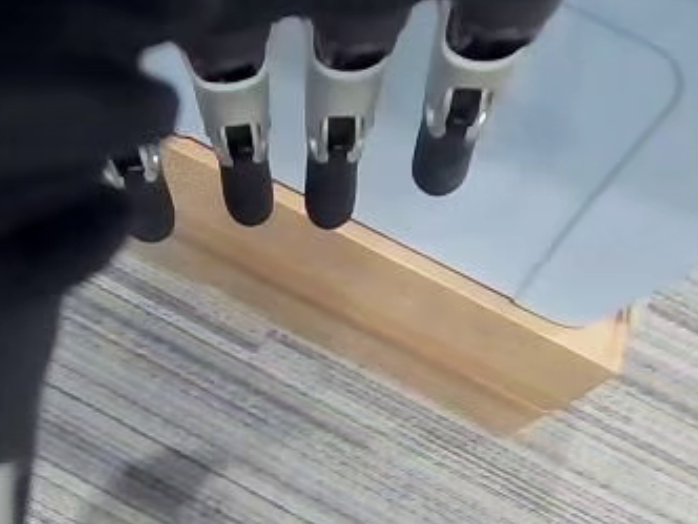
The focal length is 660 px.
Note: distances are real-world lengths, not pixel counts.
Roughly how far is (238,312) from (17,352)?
2.052 feet

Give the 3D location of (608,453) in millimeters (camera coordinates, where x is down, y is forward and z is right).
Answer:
(200, 720, 264)

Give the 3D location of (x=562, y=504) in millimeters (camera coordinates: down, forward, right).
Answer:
(238, 669, 205)

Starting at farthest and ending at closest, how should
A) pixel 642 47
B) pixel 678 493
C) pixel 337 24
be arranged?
pixel 678 493, pixel 642 47, pixel 337 24

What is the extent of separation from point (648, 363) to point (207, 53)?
0.778 m

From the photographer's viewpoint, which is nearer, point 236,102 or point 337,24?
point 337,24

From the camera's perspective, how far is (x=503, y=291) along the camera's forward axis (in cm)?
51.0

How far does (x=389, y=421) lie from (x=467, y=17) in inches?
22.73

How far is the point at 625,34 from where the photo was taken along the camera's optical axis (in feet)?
1.029

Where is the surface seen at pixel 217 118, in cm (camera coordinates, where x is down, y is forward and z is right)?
(-3.6, 16.9, -3.4)

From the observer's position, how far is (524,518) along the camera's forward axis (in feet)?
2.122

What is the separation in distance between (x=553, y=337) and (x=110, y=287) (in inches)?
16.04

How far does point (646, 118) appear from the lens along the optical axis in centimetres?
35.0

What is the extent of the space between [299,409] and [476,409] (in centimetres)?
16.8

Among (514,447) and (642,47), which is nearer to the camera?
(642,47)

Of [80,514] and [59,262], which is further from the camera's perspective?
[80,514]

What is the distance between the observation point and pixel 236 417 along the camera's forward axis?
0.605 meters

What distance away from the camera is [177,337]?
0.631 metres

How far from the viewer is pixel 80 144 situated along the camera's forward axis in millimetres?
56

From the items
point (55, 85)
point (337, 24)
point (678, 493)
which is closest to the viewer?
point (55, 85)

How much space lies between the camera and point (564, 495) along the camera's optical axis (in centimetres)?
67.5

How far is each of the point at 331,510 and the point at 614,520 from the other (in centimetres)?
29.0

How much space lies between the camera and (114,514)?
0.522 m
